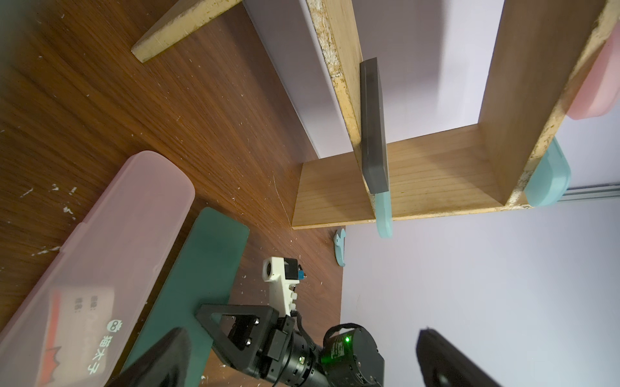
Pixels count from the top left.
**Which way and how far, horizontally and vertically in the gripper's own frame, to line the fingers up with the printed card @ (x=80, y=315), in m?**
Left: 0.19 m / down: 0.06 m

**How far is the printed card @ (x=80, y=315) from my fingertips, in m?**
Approx. 0.20 m

